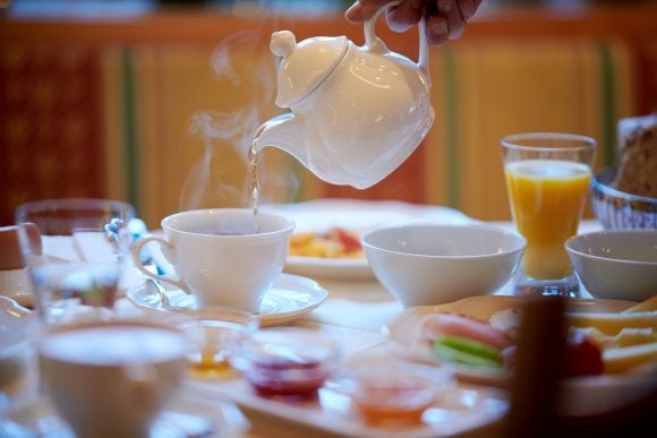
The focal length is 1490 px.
In this image, the depth of the small dish located at [271, 308] is roughly 1161 mm.
In this image, the depth of the white plate located at [353, 221] is roughly 1513 mm.
In this image, the depth of the glass jar with red jam is roughly 966 mm.
In this image, the depth of the clear glass tumbler located at [547, 204] is roughly 1307 mm.
In this image, the depth of the spot at [513, 155] is roughly 1343 mm.
In this image, the depth of the white bowl located at [442, 260] is roughly 1145 mm.
